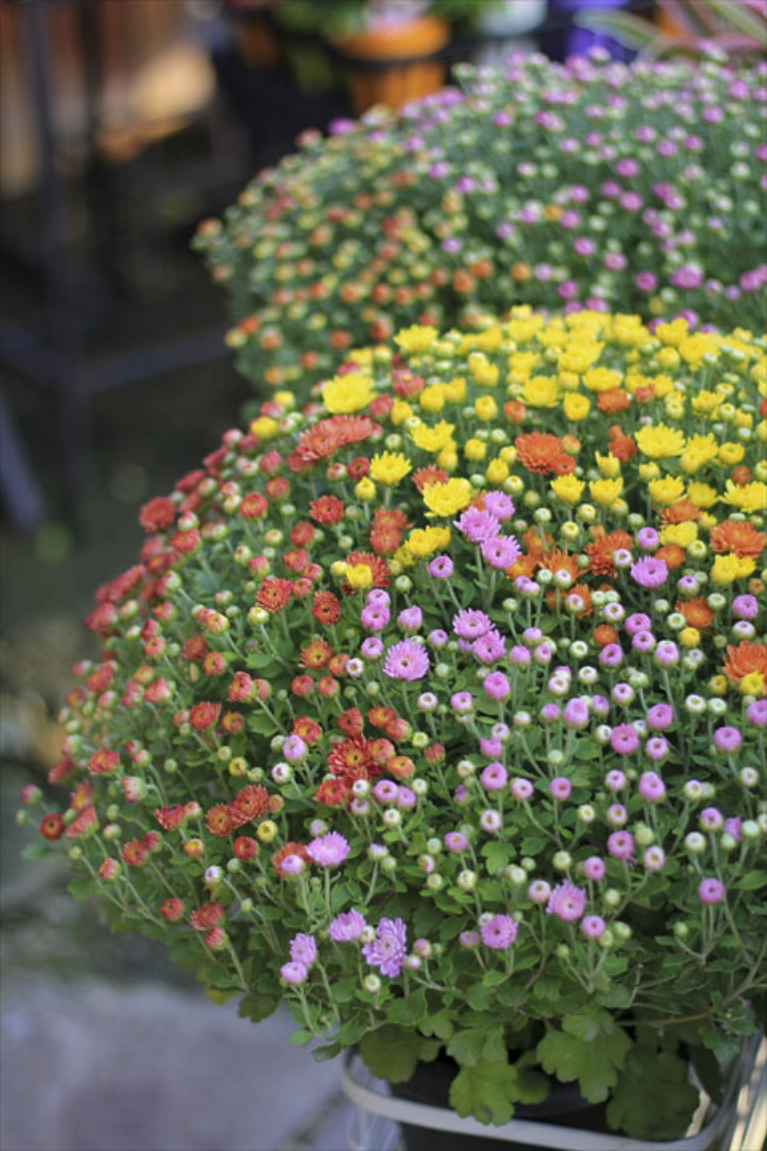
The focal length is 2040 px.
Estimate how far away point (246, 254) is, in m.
1.65
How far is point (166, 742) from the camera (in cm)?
118.0
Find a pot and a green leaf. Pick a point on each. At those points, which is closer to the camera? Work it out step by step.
Pot: at (393, 63), depth ≈ 235.0 cm
Green leaf: at (585, 1060), depth ≈ 114.7 cm
Comparison: 114.7 < 235.0
Closer to the camera: green leaf
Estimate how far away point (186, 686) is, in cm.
118.4
